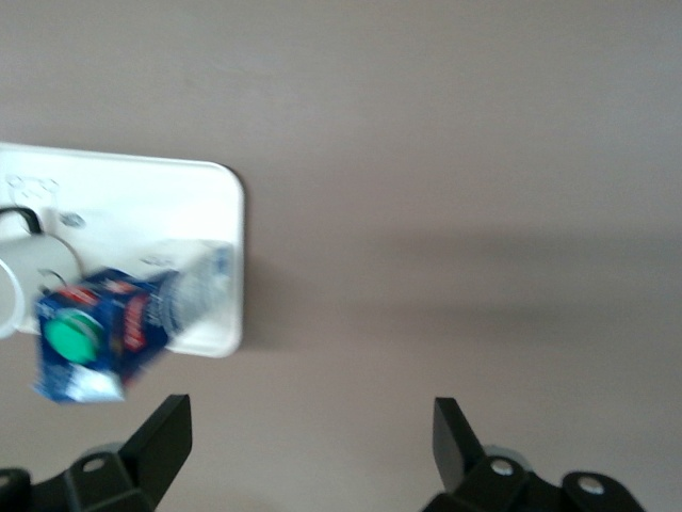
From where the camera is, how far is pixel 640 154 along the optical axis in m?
0.387

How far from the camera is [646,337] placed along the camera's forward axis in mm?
428

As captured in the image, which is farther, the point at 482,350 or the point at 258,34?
the point at 482,350

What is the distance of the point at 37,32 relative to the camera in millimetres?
423

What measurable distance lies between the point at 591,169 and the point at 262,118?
1.075 ft

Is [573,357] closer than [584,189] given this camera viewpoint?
No

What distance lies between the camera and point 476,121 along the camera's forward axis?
396 mm

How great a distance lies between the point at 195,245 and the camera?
1.483 ft

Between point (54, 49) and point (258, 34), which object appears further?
point (54, 49)

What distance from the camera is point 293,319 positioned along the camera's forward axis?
46.9 centimetres

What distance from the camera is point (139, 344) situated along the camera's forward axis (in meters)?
0.310

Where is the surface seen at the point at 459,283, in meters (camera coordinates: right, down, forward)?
(0.123, 0.027, 0.437)

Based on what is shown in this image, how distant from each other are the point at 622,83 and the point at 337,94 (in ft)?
0.866

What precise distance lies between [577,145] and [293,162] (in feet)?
0.909

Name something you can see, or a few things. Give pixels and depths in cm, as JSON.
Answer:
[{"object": "milk", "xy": [112, 325], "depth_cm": 27.7}, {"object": "tray", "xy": [139, 197], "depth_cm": 45.1}]

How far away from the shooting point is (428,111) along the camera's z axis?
39.9 cm

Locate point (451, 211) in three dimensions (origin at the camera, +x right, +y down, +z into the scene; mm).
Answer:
(109, -47, 420)

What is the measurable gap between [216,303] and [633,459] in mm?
501
